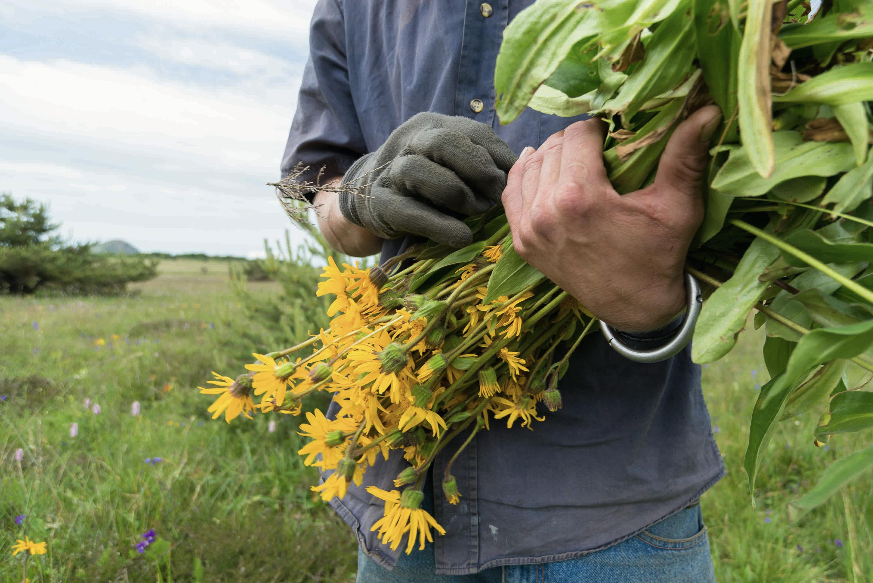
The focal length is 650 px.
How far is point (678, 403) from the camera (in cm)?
70.4
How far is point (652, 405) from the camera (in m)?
0.67
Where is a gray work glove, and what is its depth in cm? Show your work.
Location: (427, 178)
Edge pixels: (339, 209), (511, 150)
Apparent size = √((511 - 339)² + (209 - 150)²) = 182 px
True size ≈ 16.5 cm
Depth = focal length × true size / apparent size = 650 × 16.5 / 182 = 58.9 cm
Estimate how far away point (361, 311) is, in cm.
57.7
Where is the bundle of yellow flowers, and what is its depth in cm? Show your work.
Location: (417, 366)
Edge pixels: (215, 418), (557, 289)
Apparent size = √((557 - 215)² + (418 - 289)²) = 366 px
True size ≈ 31.6 cm
Depth = focal length × true size / apparent size = 650 × 31.6 / 366 = 56.1 cm
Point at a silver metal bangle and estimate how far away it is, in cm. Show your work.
Location: (676, 339)
Edge pixels: (623, 356), (703, 302)
Apparent size = √((703 - 623)² + (356 - 302)²) = 97 px
True size ≈ 7.4 cm
Depth = focal length × true size / apparent size = 650 × 7.4 / 97 = 49.6 cm
